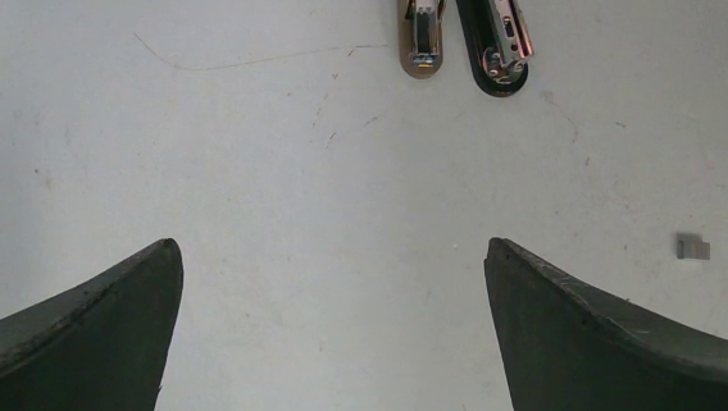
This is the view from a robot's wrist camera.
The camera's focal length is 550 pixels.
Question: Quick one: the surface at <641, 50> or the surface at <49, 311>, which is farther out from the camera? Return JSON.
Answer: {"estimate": "surface at <641, 50>"}

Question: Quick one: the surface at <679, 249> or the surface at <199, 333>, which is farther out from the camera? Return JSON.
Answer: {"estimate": "surface at <679, 249>"}

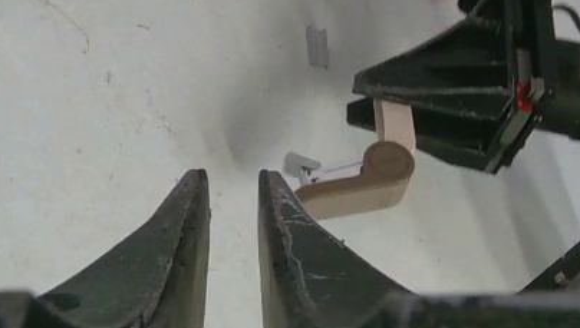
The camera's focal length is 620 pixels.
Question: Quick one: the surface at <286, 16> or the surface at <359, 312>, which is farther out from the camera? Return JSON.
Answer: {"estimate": "surface at <286, 16>"}

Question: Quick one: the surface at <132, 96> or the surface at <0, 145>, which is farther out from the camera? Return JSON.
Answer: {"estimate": "surface at <132, 96>"}

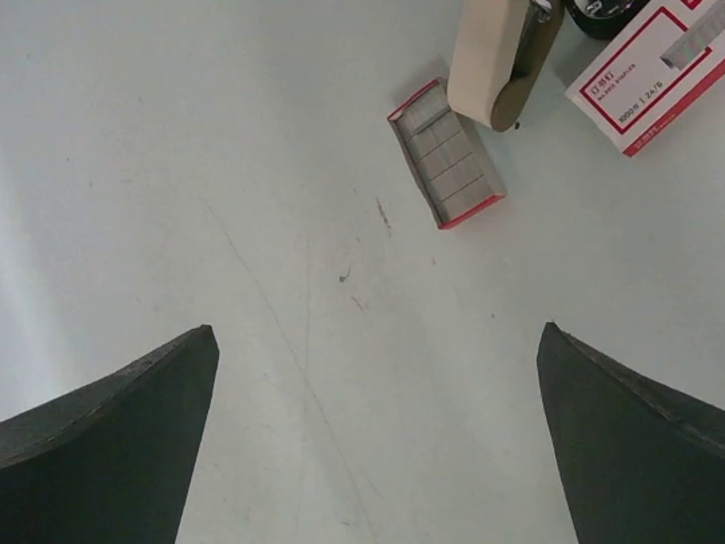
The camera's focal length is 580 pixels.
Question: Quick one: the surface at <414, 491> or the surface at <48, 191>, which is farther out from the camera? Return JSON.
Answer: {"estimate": "surface at <48, 191>"}

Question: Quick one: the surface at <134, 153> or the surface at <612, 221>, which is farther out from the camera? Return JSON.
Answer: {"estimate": "surface at <134, 153>"}

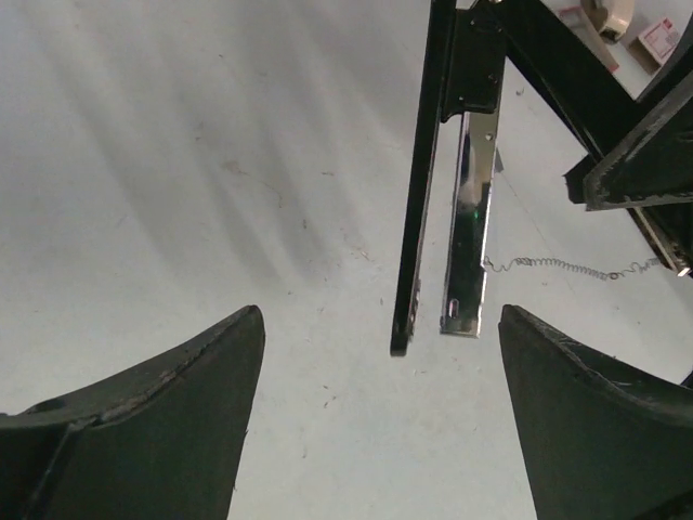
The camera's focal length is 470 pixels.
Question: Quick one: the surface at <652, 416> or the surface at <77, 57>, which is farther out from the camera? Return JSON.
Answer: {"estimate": "surface at <77, 57>"}

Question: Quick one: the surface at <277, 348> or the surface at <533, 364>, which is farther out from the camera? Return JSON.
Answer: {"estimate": "surface at <277, 348>"}

